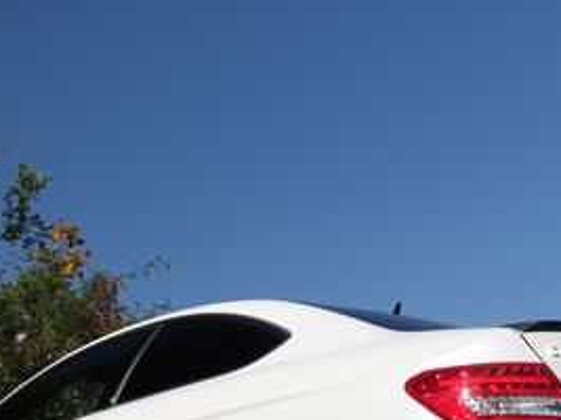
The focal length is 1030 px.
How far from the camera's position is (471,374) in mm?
2939

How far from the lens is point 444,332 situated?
3.17 m

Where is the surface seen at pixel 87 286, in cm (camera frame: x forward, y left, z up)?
(1323, 240, -97)

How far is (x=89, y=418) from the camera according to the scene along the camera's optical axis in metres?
4.25

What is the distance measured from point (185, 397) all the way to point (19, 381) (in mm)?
7877

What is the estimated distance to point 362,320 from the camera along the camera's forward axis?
3.65 metres

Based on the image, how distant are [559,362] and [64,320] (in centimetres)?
958

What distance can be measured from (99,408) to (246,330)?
2.64 feet

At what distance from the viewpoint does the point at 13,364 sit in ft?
37.1

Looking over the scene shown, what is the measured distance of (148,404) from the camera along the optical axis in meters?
3.96

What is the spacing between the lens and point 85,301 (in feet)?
41.2

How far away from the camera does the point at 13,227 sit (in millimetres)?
12426

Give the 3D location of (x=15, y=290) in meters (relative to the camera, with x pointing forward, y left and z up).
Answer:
(11.56, 2.86, -0.89)

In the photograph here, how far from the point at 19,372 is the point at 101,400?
7359 millimetres

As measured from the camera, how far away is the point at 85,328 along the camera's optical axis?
41.3 ft

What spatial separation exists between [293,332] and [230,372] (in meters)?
0.28

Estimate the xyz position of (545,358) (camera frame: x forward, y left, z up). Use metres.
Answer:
(3.01, -0.79, -0.44)
